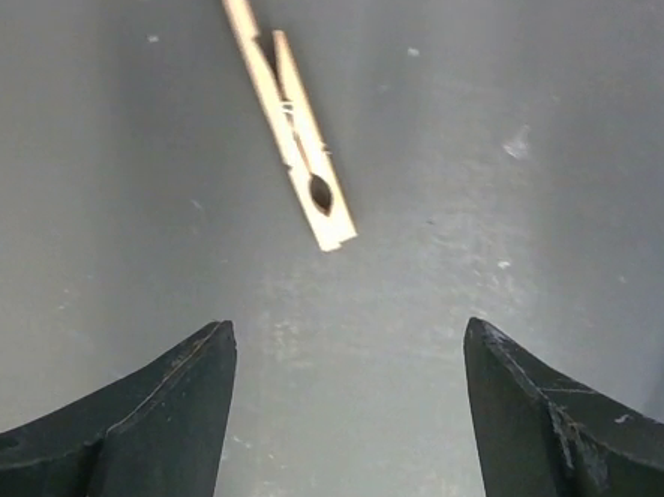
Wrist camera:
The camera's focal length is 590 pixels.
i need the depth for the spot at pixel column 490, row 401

approx. 11.8 cm

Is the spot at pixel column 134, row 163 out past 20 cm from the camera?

yes

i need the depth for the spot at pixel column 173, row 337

approx. 27.1 cm

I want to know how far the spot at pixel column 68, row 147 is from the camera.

approx. 24.2 cm

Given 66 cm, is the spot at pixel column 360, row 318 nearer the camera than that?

yes

